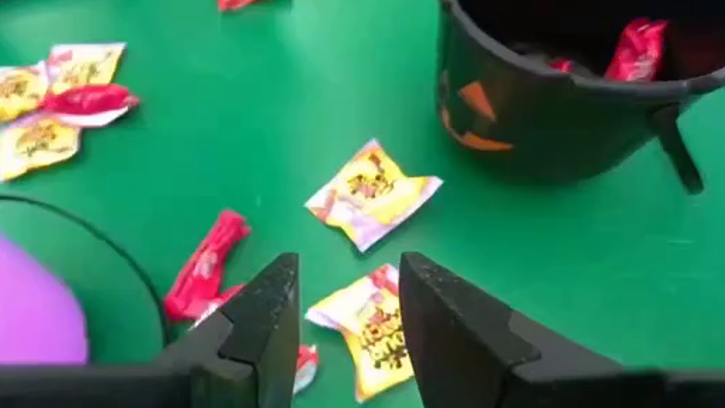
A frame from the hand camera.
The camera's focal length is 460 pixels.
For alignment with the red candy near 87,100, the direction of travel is left.
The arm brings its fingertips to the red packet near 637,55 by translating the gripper 221 millimetres right, 38 millimetres up and 240 millimetres forward.
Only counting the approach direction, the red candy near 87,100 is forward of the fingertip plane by 325 millimetres.
